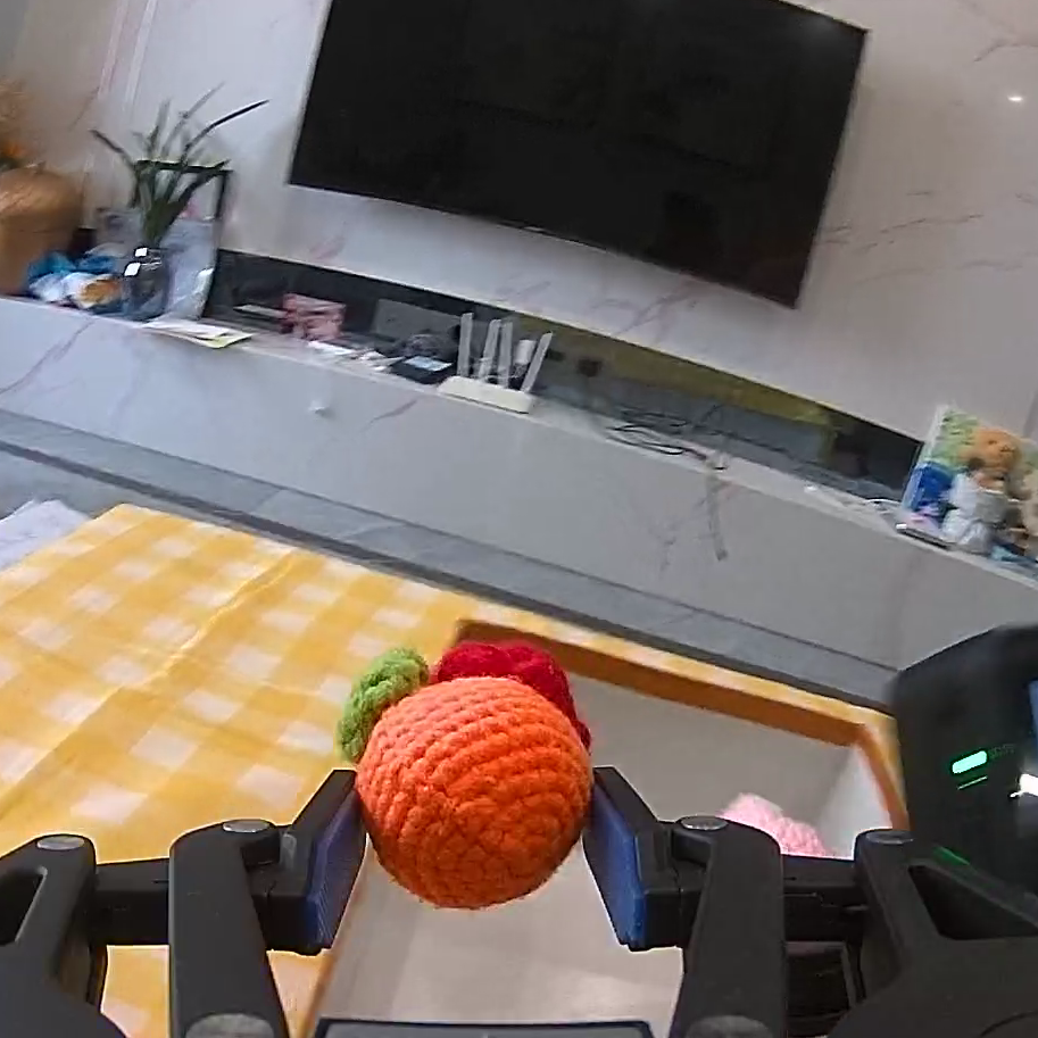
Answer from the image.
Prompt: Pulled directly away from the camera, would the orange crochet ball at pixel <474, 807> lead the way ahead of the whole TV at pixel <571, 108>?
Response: No

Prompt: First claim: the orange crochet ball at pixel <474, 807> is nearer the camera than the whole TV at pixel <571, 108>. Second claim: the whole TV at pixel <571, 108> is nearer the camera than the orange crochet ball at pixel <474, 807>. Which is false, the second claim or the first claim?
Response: The second claim

